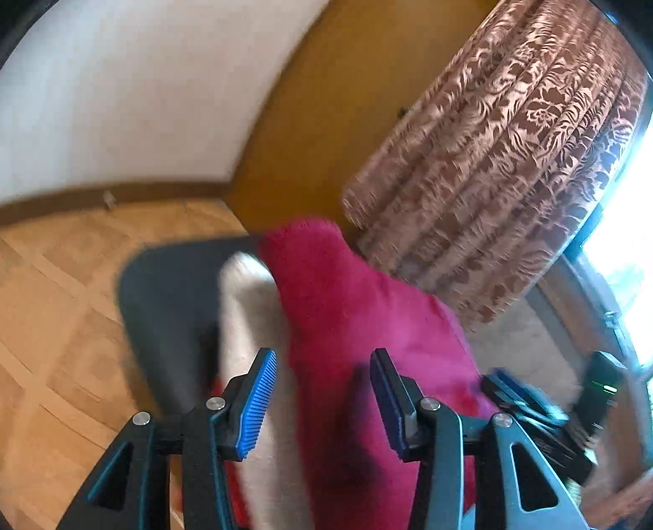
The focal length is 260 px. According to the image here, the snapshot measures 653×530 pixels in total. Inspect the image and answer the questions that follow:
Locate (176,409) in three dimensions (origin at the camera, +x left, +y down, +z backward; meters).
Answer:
(0.182, 0.170, -0.241)

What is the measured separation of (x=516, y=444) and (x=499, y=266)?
58.7 cm

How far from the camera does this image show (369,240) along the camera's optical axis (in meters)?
0.762

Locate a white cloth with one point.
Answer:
(248,311)

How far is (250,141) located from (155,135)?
0.551 metres

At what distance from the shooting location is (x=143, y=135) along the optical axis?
2.662 ft

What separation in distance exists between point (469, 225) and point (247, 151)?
122.3cm

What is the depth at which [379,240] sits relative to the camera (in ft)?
2.349

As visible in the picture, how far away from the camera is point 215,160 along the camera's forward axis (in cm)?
119.2

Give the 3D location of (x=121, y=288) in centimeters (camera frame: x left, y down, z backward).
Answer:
(31.2, 2.8, -30.6)

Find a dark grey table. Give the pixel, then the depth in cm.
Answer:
(160, 294), 34.3 cm

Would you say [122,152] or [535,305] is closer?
[535,305]

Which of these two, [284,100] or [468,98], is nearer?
[468,98]

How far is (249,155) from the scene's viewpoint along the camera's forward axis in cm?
134.1

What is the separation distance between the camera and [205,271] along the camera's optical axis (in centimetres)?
42.9

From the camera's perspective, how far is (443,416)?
0.210 ft

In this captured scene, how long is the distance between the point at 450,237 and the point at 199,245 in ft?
1.813

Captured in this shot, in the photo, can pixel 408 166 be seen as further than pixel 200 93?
No

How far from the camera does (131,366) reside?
585 mm
